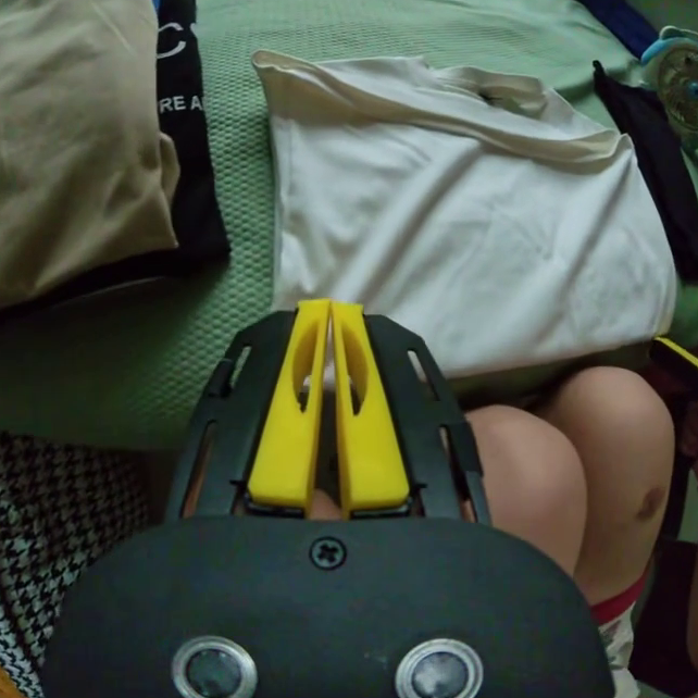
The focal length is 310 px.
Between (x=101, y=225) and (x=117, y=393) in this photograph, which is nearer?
(x=101, y=225)

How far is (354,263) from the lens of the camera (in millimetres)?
258

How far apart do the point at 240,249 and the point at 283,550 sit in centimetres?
24.2

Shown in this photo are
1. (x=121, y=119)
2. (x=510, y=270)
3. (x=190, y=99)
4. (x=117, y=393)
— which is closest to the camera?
(x=121, y=119)

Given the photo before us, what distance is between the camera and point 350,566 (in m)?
0.049

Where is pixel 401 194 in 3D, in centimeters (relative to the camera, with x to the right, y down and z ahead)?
(5.2, -14.7, 26.4)

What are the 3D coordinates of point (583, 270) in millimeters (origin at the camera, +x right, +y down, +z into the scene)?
(266, -83, 278)

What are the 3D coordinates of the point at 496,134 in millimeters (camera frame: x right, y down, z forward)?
(174, -241, 272)

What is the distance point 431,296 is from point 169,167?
0.777 ft

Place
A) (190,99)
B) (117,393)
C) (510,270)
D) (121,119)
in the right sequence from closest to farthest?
(121,119) → (190,99) → (117,393) → (510,270)

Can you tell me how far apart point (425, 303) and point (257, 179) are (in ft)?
0.630

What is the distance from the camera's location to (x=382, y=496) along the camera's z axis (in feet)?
0.221

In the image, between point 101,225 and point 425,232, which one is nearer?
point 101,225

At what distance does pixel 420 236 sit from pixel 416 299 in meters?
0.061

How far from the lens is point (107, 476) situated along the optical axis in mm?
482

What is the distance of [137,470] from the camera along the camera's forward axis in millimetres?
617

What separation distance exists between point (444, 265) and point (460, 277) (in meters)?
0.019

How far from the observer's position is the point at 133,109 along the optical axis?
5.07 inches

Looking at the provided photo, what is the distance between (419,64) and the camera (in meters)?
0.258

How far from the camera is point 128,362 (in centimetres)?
22.7

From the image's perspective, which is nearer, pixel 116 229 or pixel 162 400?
pixel 116 229

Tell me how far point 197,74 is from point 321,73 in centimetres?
11.4

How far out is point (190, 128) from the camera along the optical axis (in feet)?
0.607
